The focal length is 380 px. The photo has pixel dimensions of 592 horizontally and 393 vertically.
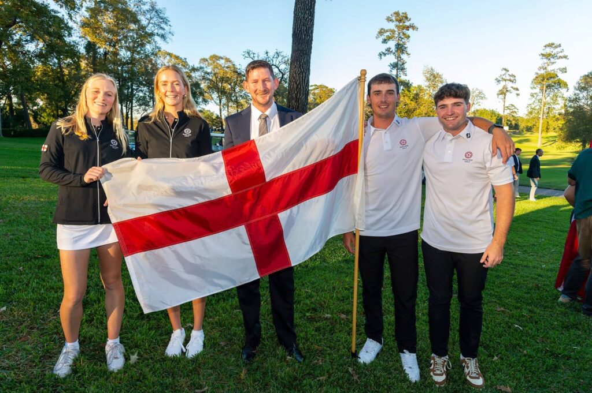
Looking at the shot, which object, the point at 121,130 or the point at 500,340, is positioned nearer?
the point at 121,130

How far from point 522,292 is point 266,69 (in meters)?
4.83

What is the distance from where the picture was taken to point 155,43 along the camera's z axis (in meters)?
36.5

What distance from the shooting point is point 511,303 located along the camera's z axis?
16.6ft

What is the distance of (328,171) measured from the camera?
3406mm

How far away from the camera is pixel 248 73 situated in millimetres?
3271

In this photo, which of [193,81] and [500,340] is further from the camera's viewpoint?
[193,81]

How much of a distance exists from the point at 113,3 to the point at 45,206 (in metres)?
30.0

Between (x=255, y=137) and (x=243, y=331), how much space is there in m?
2.00

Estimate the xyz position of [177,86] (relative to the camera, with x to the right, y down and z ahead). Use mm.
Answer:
(-1016, -944, 3295)

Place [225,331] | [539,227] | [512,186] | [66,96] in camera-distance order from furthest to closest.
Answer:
[66,96], [539,227], [225,331], [512,186]

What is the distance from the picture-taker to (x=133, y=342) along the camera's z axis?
3.63 meters

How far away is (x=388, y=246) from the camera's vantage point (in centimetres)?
329

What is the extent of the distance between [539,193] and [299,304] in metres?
19.1

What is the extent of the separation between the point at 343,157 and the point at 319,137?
11.6 inches

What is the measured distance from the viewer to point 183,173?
10.3ft

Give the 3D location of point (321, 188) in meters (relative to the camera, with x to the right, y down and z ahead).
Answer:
(0.22, -0.07, 3.39)

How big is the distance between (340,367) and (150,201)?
216cm

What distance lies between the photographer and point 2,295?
4266 mm

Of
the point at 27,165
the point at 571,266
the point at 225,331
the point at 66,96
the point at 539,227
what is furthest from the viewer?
the point at 66,96

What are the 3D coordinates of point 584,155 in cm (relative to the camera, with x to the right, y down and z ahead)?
(365, -52, 484)

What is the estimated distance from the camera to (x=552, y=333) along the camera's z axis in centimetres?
421

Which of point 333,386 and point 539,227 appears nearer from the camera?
point 333,386
